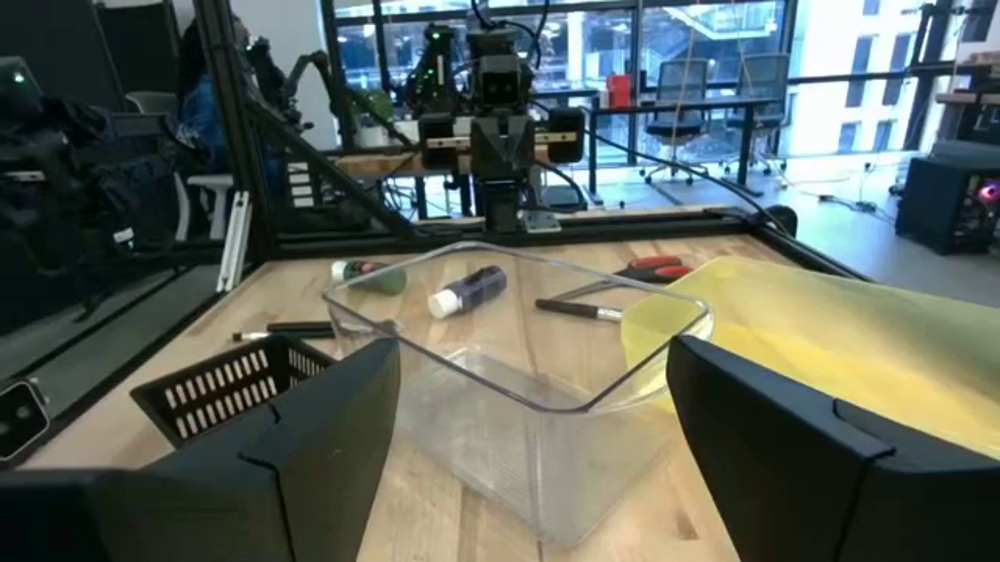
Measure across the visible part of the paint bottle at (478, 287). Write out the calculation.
Actual size ≈ 8.9 cm
Endpoints: (430, 311), (505, 275)
Size in pixels = √((505 - 430)² + (311 - 275)²) = 83 px
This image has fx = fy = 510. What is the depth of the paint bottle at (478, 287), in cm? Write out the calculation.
Depth = focal length · actual size / size in pixels = 510 · 8.9 / 83 = 54.7 cm
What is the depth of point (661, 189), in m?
3.699
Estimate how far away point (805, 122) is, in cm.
383.4
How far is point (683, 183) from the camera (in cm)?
378.4
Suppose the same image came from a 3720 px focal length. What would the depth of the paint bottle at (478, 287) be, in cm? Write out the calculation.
Depth = focal length · actual size / size in pixels = 3720 · 8.9 / 83 = 398.9 cm
